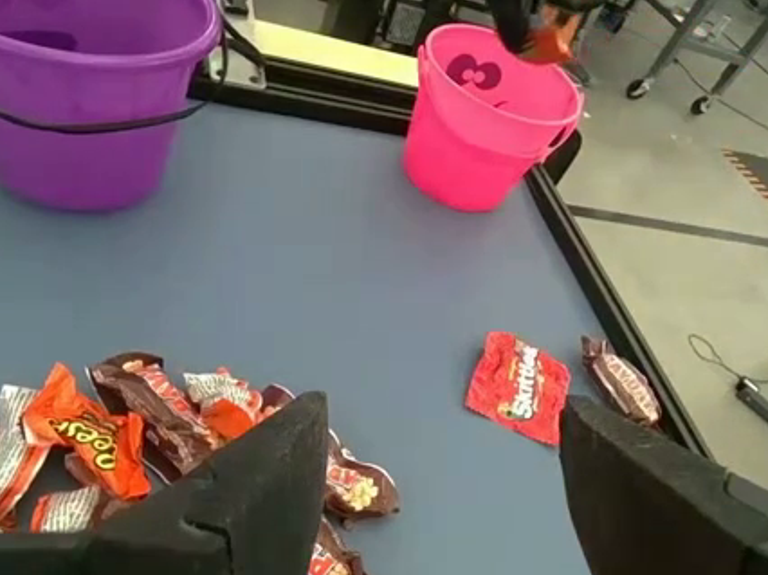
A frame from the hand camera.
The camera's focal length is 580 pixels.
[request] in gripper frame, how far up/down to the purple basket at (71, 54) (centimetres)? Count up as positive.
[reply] +7.5
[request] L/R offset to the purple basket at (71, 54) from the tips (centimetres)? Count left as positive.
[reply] +17.0
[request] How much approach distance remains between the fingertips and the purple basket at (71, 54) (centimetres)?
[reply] 21.4
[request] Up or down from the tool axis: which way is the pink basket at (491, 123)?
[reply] up
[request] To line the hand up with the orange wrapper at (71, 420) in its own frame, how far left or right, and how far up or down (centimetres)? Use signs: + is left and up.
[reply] (+16.2, -8.6)
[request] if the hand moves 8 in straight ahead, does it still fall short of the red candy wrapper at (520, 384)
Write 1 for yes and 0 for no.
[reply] 1
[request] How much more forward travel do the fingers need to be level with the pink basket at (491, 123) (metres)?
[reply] 0.391
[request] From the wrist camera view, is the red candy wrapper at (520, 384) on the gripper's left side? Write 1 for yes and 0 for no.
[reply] 0
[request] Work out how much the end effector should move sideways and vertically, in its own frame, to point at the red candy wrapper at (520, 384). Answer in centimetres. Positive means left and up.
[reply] (-8.0, -13.9)
